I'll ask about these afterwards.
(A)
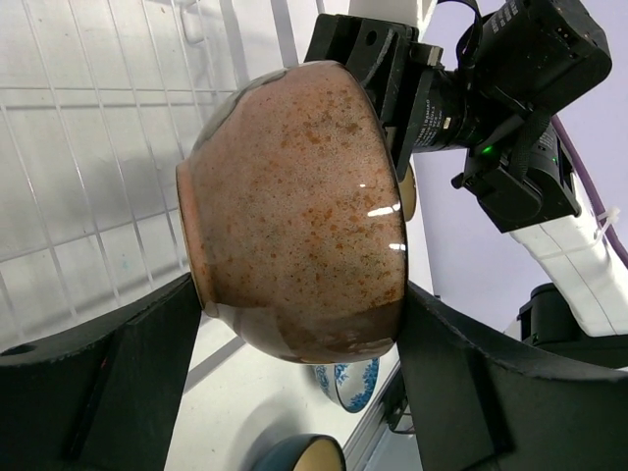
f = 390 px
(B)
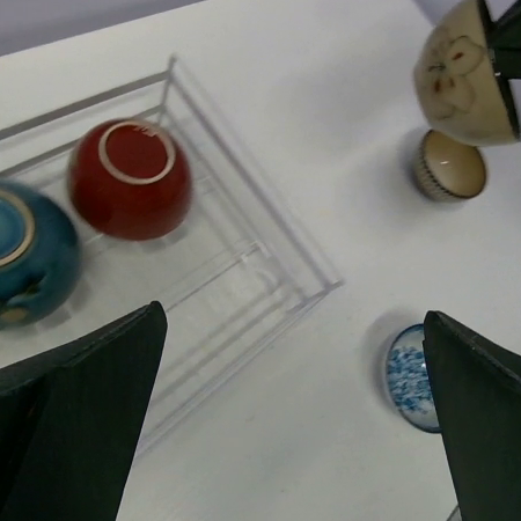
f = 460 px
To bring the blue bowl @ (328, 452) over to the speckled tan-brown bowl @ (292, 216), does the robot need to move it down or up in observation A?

up

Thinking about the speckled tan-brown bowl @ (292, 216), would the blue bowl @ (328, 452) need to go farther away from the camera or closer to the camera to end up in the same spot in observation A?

closer

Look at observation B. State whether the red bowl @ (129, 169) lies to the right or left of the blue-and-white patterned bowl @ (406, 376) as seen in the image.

left

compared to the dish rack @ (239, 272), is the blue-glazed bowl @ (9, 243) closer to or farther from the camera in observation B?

closer

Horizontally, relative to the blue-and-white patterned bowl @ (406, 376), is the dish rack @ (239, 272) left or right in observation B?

left

